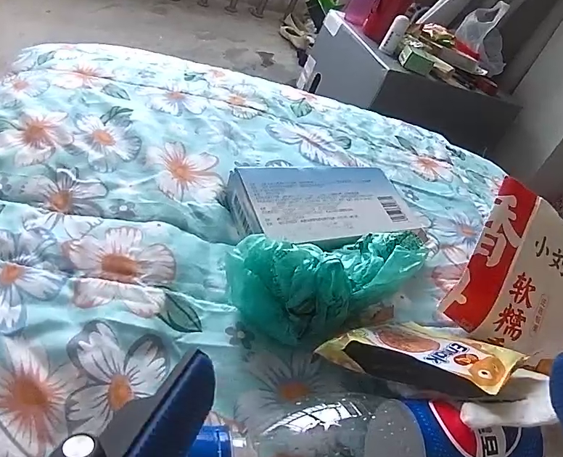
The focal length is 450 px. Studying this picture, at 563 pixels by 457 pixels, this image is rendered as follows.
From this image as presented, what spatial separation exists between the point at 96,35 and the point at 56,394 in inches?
63.86

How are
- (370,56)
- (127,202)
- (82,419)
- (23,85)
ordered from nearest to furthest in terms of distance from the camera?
(82,419) → (127,202) → (23,85) → (370,56)

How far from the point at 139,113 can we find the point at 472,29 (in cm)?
115.0

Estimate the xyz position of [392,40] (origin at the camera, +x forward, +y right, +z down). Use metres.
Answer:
(1.000, 0.255, -0.461)

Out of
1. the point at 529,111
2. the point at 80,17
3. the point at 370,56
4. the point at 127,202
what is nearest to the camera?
the point at 127,202

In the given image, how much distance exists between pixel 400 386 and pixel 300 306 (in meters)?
0.07

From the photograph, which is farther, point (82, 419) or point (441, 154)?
point (441, 154)

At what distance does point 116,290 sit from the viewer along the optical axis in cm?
24.2

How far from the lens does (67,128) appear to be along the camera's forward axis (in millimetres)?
323

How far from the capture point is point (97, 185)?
0.30 m

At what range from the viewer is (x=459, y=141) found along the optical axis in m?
1.21

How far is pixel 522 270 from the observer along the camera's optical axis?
26.3 cm

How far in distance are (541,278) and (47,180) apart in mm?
349

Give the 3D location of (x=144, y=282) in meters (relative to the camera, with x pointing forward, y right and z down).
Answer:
(0.254, -0.081, 0.031)

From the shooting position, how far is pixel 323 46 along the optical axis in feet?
3.90

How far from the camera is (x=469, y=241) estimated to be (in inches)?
15.55

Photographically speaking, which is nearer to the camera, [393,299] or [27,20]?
[393,299]

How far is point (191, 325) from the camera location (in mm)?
246

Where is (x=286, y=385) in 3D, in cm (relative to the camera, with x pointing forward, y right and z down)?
(23.9, 0.1, 8.7)

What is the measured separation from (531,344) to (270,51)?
1.78m

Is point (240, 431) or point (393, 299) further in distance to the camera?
point (393, 299)

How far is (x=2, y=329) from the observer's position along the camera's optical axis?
7.89 inches

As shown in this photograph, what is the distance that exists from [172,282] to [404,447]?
158 mm
